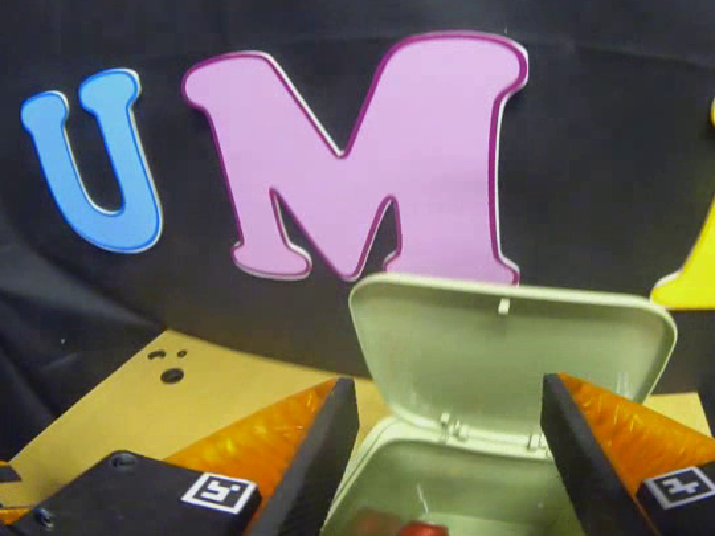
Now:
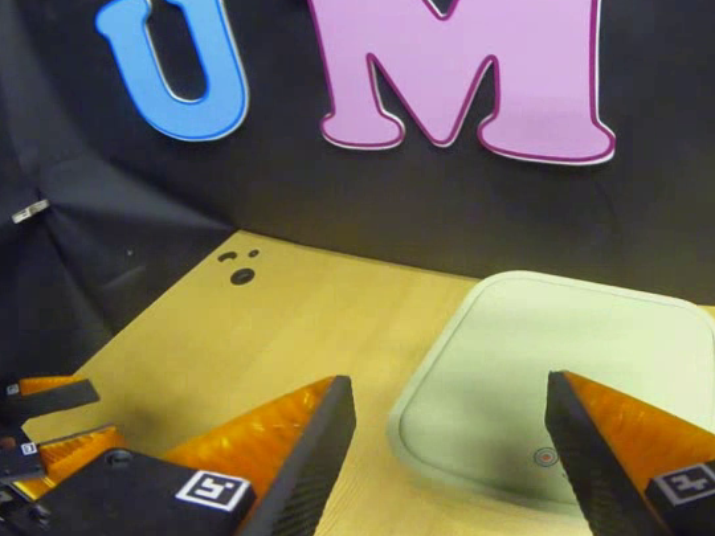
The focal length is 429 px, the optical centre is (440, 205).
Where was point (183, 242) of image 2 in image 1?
[114, 336]
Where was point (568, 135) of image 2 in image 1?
[473, 272]
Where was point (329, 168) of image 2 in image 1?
[245, 286]
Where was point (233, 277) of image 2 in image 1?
[163, 375]
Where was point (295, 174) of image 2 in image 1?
[214, 287]
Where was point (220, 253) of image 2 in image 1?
[150, 351]
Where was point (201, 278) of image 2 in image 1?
[132, 375]
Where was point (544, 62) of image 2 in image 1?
[444, 203]
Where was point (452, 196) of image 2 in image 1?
hidden
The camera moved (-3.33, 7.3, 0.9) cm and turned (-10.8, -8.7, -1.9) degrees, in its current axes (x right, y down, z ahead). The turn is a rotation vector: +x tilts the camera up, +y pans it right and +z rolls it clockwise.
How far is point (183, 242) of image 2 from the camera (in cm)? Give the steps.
Same point in image 1: (114, 336)
Lens distortion: too large to triangulate
Depth by eye ≈ 91.0 cm
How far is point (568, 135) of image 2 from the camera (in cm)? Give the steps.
Same point in image 1: (473, 272)
Lens distortion: too large to triangulate
Depth by eye ≈ 43.2 cm
